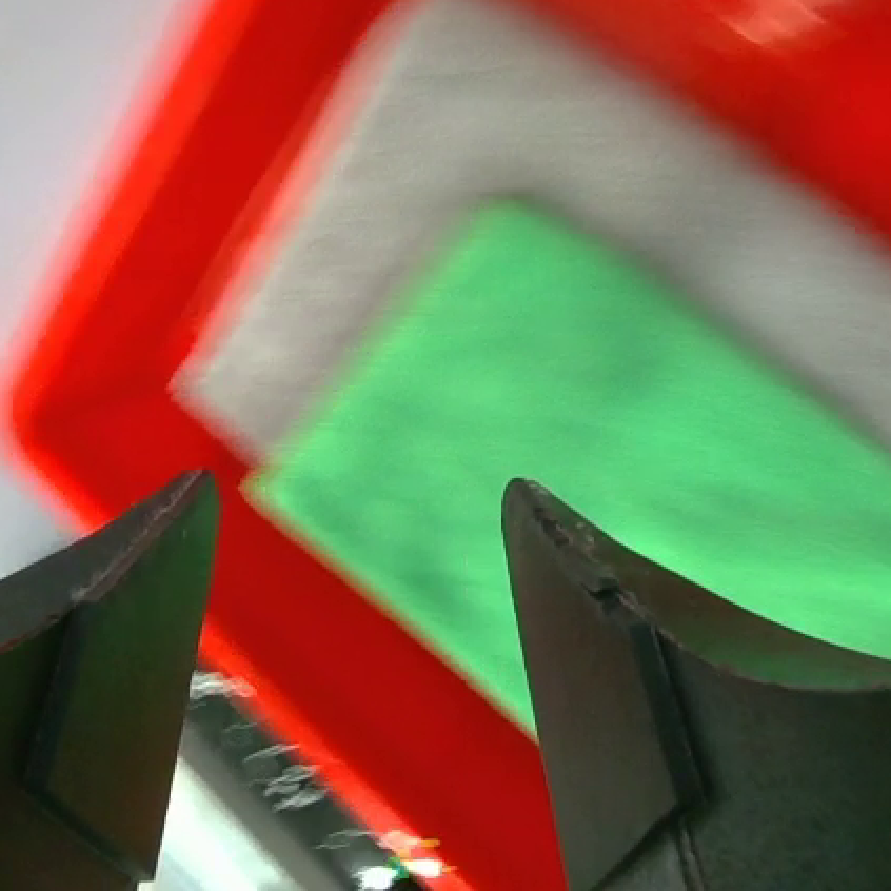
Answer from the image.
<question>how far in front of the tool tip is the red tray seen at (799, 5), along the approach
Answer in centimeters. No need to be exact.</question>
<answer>15</answer>
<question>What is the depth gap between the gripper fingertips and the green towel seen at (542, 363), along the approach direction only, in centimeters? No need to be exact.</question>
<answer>10</answer>
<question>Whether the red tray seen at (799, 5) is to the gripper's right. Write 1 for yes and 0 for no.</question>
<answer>1</answer>
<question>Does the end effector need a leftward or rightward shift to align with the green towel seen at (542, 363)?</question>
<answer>right</answer>
